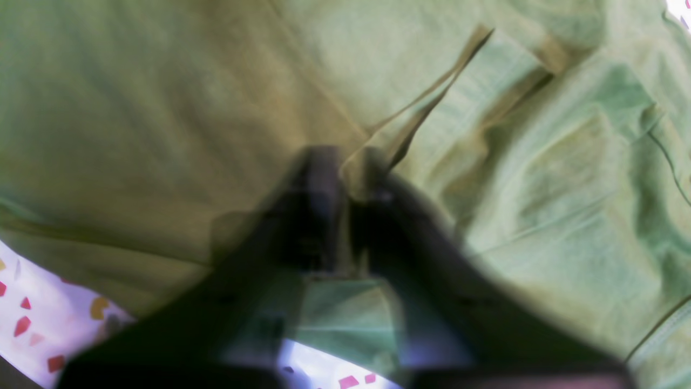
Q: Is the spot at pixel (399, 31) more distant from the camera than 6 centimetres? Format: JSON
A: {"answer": true}
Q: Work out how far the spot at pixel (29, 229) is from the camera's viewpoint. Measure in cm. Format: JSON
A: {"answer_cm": 12.9}
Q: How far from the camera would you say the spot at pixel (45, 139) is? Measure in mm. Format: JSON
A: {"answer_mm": 129}
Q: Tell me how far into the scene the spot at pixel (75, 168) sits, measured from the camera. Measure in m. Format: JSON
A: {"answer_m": 0.131}
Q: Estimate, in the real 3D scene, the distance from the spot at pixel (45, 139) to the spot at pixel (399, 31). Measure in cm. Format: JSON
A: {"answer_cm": 17.0}
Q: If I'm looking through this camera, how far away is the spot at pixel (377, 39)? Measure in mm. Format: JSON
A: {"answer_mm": 144}
